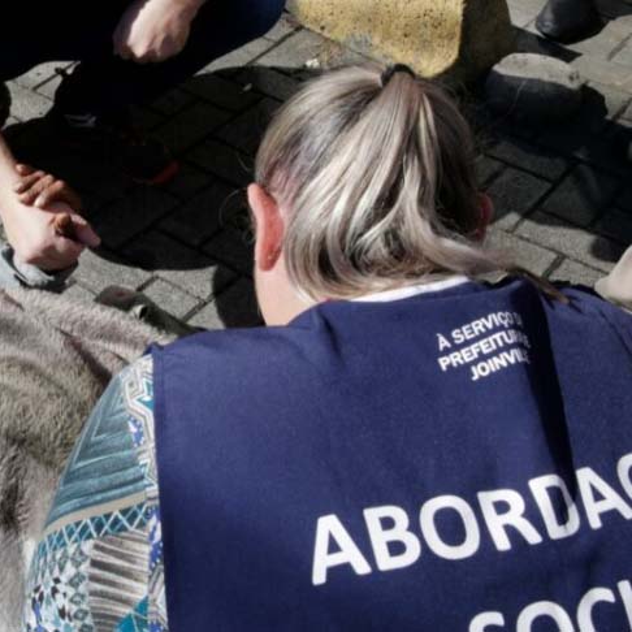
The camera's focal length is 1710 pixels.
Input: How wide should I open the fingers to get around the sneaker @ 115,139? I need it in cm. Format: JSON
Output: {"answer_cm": 8.9}
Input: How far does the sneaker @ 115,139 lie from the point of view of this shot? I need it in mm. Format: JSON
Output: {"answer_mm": 2937}
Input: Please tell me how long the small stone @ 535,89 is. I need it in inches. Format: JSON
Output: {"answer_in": 6.9}
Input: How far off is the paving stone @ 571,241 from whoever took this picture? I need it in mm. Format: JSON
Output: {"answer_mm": 2832}
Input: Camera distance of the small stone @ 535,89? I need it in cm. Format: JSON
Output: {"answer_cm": 306.7}
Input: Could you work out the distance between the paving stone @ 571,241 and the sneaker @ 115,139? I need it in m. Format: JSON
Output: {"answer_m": 0.790}
